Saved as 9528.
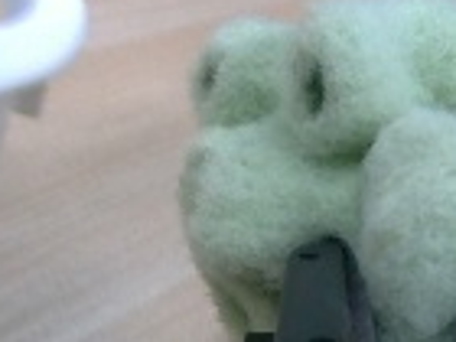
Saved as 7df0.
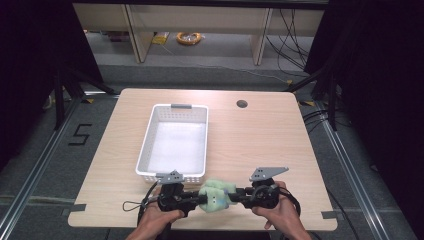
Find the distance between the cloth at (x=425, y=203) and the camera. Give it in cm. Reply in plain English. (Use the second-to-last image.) The depth of the cloth at (x=425, y=203) is 8.3cm.
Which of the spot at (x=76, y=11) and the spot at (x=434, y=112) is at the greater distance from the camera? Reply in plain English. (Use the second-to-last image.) Of the two, the spot at (x=76, y=11) and the spot at (x=434, y=112), the farther is the spot at (x=76, y=11).
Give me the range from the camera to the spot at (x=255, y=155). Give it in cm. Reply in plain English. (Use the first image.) By my estimate, the spot at (x=255, y=155) is 11.0cm from the camera.
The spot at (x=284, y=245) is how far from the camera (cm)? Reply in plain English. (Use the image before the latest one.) The depth of the spot at (x=284, y=245) is 10.3cm.
